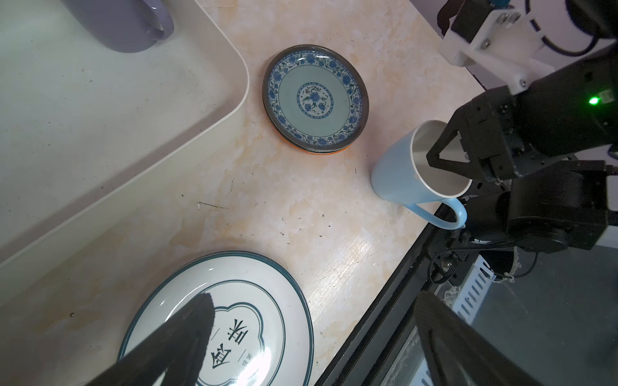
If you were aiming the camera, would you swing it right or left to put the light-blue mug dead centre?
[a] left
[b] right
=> [b] right
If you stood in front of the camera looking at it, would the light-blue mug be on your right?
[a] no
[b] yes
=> [a] no
